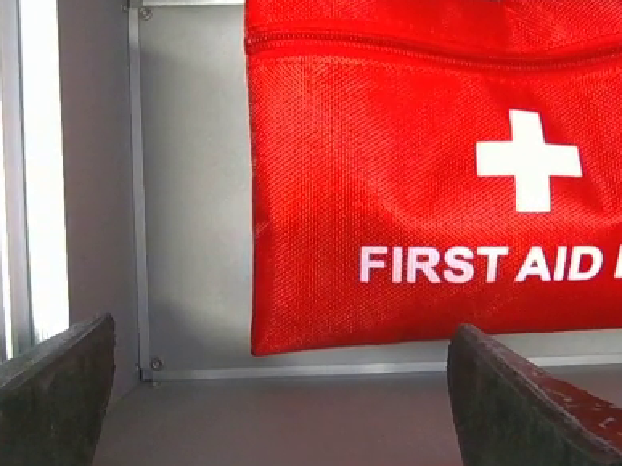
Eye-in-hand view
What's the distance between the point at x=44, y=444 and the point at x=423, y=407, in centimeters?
12.5 cm
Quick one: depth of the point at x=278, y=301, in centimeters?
20.8 cm
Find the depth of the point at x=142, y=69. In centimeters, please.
23.6 cm
